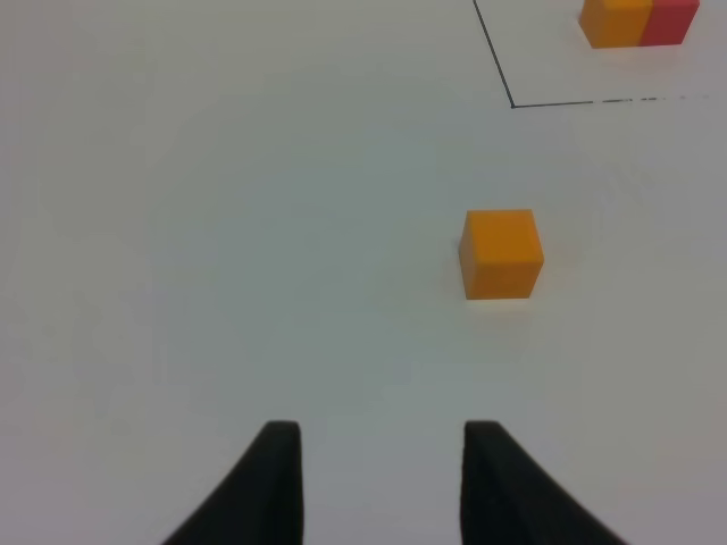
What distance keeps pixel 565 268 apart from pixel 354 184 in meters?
0.144

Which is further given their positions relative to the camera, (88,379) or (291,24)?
(291,24)

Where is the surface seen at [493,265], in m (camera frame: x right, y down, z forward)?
(0.067, -0.006, 0.375)

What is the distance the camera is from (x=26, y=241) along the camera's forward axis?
1.363 feet

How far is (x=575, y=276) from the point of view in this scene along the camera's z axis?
1.350 ft

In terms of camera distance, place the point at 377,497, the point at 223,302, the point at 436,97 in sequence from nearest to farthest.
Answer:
the point at 377,497
the point at 223,302
the point at 436,97

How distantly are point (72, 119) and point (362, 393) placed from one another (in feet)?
0.967

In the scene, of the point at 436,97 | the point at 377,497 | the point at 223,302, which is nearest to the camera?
the point at 377,497

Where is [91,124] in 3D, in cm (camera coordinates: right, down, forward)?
(-19.3, -10.6, 48.2)

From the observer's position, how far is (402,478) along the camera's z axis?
0.329 m

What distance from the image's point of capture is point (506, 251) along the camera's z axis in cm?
37.6

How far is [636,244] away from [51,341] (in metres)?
0.344

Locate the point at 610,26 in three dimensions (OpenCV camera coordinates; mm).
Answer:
(190, -197, 548)

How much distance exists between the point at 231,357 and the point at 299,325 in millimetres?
41

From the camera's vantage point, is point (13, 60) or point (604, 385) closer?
point (604, 385)

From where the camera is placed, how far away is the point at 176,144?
0.471 meters

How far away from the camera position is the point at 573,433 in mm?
347

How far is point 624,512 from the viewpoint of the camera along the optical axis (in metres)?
0.324

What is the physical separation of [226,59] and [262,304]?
0.236 m

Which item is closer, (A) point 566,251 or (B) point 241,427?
(B) point 241,427

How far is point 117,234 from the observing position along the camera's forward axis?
1.378 feet

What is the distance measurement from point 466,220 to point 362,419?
0.130 m

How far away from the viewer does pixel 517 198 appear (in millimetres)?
451
